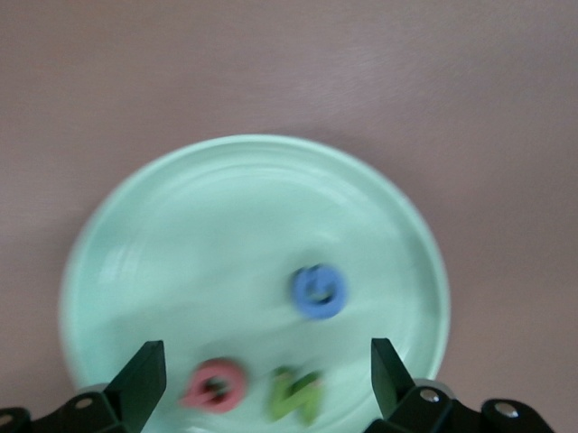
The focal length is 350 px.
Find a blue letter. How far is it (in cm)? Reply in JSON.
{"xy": [318, 290], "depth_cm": 19.9}
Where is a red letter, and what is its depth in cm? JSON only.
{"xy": [215, 383], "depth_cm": 20.8}
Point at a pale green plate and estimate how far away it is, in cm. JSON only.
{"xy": [181, 226], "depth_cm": 19.2}
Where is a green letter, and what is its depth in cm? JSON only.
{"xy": [295, 393], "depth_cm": 20.6}
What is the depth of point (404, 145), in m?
0.192
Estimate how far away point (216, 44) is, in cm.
18.0
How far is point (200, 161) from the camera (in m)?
0.174
